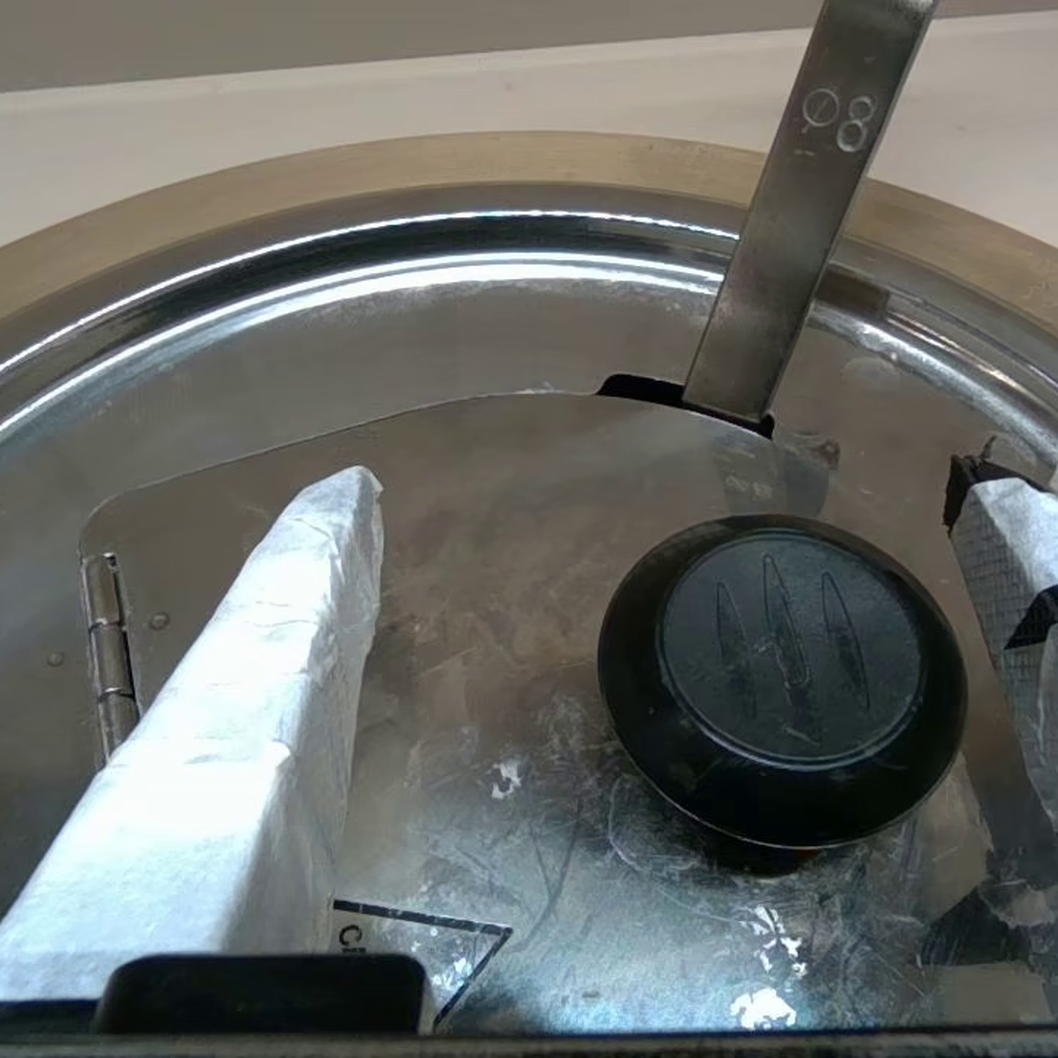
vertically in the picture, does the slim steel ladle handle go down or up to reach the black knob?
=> down
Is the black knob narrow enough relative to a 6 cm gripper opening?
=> yes
